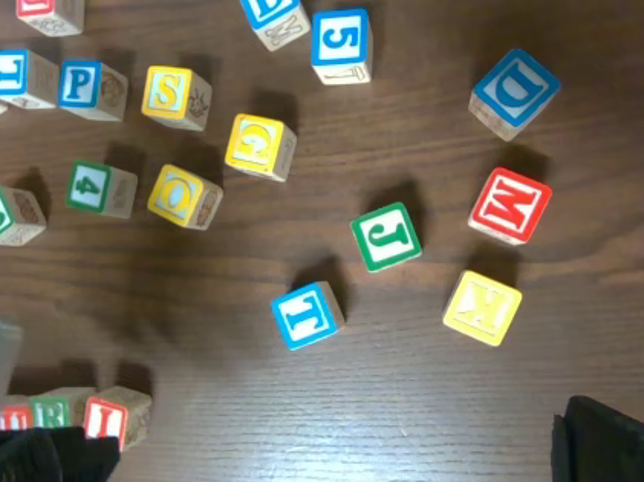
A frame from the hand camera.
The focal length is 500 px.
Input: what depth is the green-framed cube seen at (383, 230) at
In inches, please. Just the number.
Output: 10.4
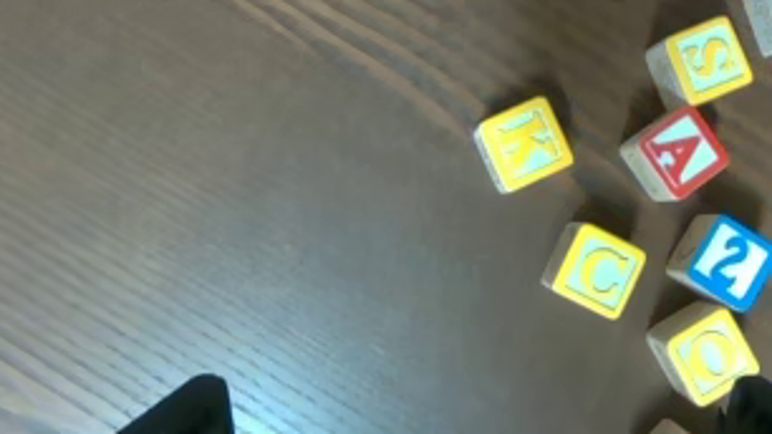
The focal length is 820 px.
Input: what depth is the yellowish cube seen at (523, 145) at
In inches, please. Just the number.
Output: 13.0
